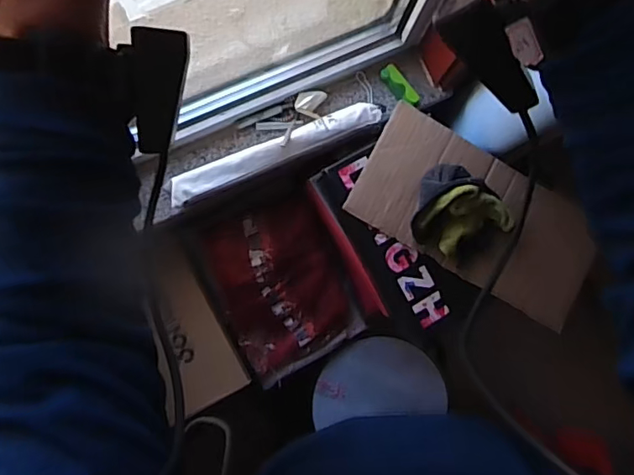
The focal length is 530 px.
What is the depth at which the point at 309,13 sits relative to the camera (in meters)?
0.881

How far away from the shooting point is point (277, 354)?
1001mm

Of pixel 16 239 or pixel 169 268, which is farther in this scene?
pixel 169 268

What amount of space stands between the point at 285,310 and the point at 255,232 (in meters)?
0.161

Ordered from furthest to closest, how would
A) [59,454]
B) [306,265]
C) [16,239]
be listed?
[306,265] → [16,239] → [59,454]

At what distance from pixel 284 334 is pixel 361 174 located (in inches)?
15.36

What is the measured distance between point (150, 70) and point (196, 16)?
668 millimetres

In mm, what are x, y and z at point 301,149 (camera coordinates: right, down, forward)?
(-25, -138, 830)

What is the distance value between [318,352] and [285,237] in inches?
9.52

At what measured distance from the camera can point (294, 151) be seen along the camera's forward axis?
0.826m

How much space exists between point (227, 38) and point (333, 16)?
0.612 ft

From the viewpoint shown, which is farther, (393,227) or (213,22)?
(213,22)

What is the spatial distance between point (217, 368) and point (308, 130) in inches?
17.82

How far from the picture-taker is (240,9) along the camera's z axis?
900 mm

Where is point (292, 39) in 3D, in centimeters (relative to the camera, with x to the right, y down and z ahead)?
(-4.0, -32.7, 87.0)

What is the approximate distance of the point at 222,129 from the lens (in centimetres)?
83.3

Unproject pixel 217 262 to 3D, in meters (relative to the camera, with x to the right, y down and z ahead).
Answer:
(-0.178, 0.044, 0.948)

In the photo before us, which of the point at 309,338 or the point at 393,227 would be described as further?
the point at 309,338

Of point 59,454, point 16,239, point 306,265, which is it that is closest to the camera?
point 59,454

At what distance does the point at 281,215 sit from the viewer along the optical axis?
0.958 metres

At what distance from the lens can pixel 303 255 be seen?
0.982m

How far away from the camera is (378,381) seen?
1.074 m

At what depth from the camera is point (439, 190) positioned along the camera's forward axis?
28.66 inches
